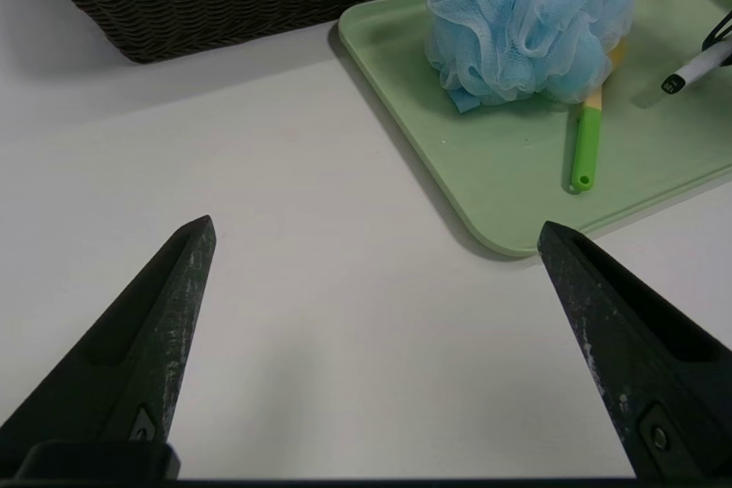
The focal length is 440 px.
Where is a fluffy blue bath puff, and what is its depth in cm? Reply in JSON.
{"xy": [512, 48], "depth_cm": 28.1}
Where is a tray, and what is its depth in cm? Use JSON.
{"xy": [681, 137], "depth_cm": 32.9}
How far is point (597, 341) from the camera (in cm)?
9.3
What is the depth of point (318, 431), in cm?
21.9
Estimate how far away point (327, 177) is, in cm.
30.0
